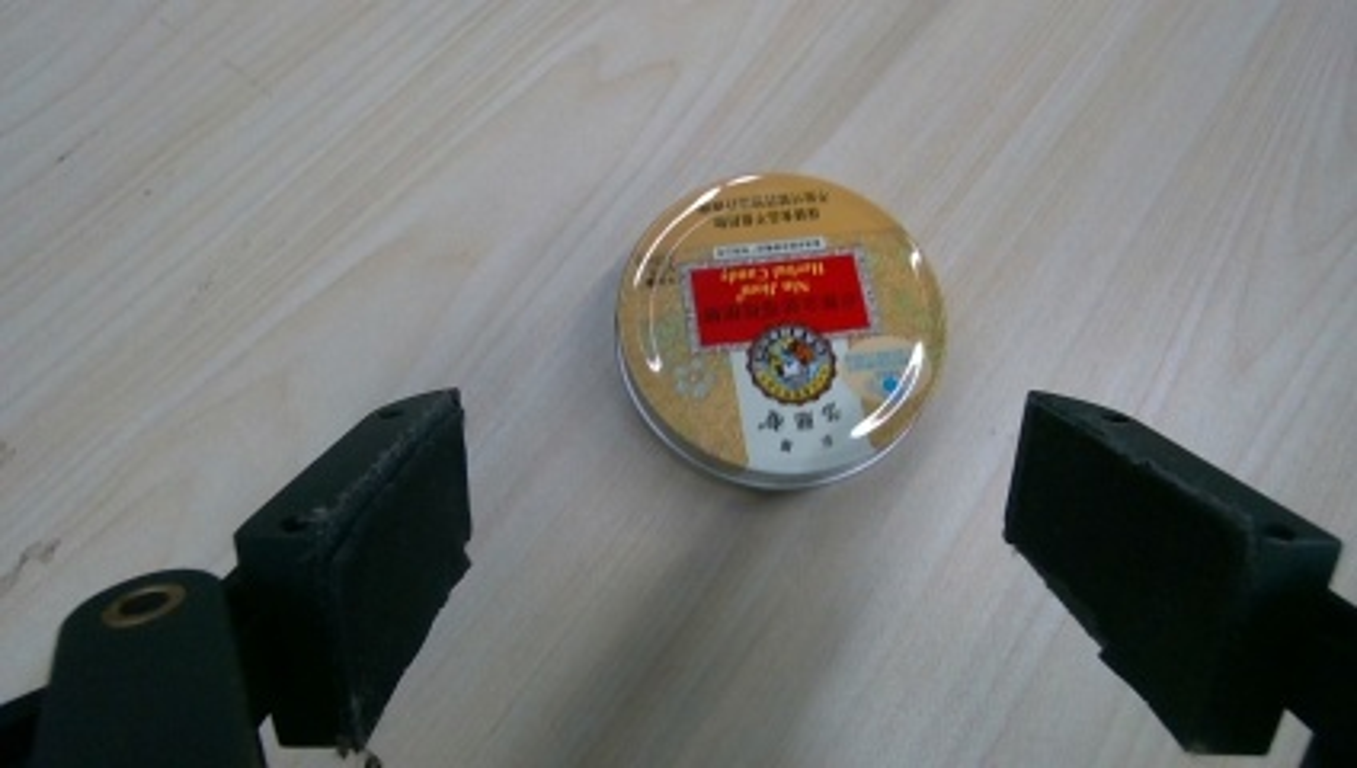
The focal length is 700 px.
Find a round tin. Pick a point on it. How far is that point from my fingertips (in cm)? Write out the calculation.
Where the fingertips would meet: pixel (737, 430), depth ≈ 11.4 cm
Round tin: pixel (785, 318), depth ≈ 14.7 cm
Forward = object depth - fingertip depth = 14.7 - 11.4 = 3.3 cm
Right of the fingertips ≈ 1.3 cm
Down from the fingertips ≈ -2.1 cm
Straight-line distance = √(forward² + right² + down²) = √(3.3² + 1.3² + (-2.1)²) = 4.1 cm
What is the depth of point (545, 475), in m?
0.158
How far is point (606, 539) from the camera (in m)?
0.154
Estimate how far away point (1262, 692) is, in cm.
6.5
